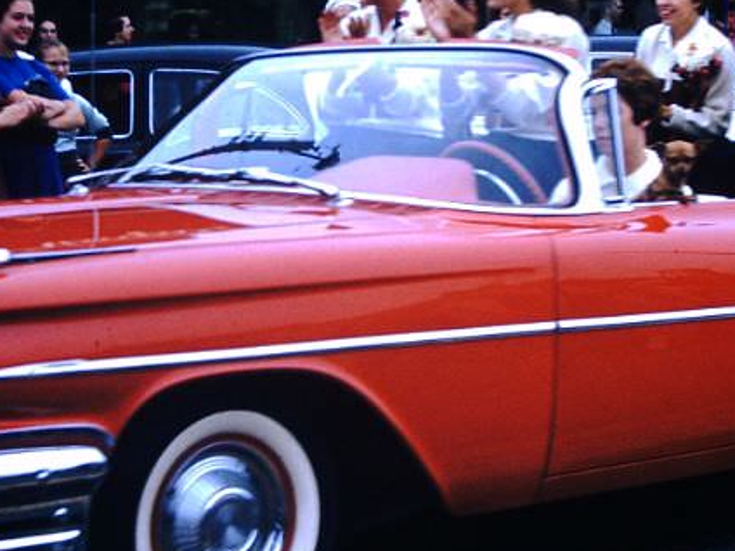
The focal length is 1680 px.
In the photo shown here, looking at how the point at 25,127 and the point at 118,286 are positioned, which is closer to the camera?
the point at 118,286

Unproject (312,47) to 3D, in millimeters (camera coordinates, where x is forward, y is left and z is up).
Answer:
(5095, 166, 694)

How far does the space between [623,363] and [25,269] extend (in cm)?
168

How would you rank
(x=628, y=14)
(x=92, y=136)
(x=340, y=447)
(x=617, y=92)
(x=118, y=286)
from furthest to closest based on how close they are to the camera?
(x=628, y=14) > (x=92, y=136) > (x=617, y=92) > (x=340, y=447) > (x=118, y=286)

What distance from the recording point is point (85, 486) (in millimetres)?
3432

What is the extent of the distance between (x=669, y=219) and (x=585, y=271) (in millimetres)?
492

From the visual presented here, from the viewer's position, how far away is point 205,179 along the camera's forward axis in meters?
4.80

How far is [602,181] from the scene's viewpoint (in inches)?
186

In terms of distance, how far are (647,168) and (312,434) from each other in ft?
5.52

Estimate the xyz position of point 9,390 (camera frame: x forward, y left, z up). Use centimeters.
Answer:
(337, 72, -23)

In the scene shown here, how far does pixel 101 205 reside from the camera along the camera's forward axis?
4506 mm

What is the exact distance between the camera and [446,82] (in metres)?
4.72

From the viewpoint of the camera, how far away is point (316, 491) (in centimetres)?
398

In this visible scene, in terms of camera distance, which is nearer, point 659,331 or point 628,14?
point 659,331

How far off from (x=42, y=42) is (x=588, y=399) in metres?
5.00

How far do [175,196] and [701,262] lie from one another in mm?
1453

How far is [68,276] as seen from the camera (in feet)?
11.5

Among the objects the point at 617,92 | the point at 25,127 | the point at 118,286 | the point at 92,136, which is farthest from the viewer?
the point at 92,136

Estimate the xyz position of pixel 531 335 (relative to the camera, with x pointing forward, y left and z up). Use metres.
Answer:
(4.23, -0.41, -0.15)

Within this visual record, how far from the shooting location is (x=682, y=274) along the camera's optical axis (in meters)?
4.57

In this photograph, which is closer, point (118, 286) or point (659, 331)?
point (118, 286)

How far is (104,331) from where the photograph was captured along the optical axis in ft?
11.5

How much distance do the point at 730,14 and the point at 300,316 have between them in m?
15.5
